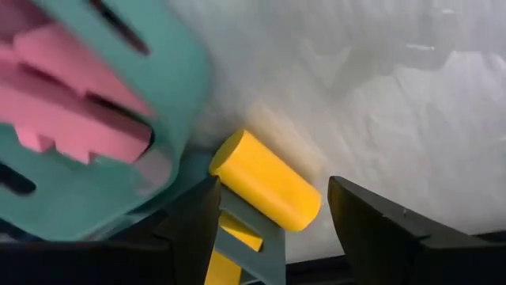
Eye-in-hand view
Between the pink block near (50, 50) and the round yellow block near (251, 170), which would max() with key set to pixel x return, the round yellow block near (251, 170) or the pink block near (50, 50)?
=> the round yellow block
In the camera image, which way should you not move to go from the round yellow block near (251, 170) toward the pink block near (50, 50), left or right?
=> right
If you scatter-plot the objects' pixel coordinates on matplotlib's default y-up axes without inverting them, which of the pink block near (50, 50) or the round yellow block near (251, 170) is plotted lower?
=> the pink block
